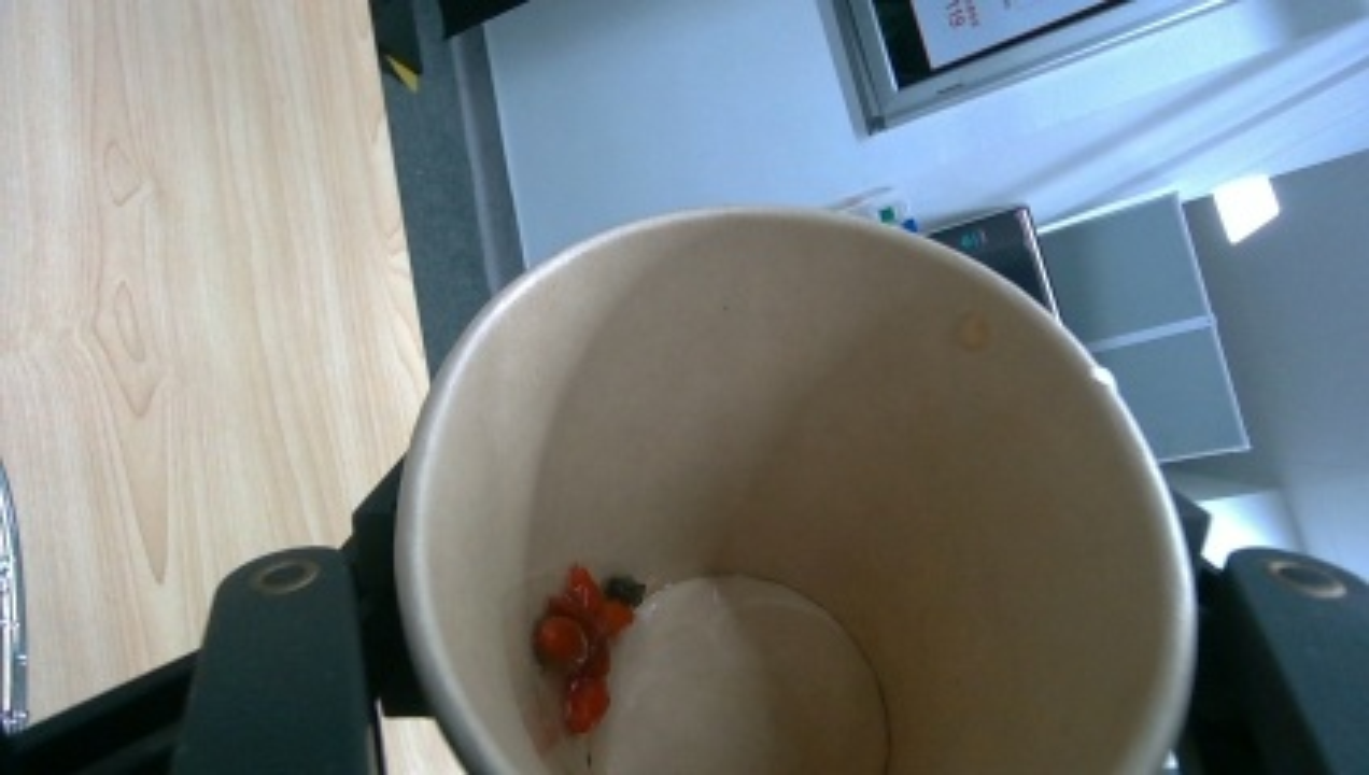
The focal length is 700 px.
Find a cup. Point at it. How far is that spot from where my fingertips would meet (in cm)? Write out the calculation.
Where the fingertips would meet: at (738, 428), depth ≈ 11.2 cm
Cup: at (792, 518), depth ≈ 13.1 cm
Forward = object depth - fingertip depth = 13.1 - 11.2 = 1.9 cm
Right of the fingertips ≈ 1.2 cm
Down from the fingertips ≈ 1.8 cm
Distance = √(forward² + right² + down²) = √(1.9² + 1.2² + 1.8²) = 2.9 cm
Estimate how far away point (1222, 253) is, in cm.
208.4
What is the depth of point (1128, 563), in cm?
6.9
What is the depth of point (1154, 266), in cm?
187.7
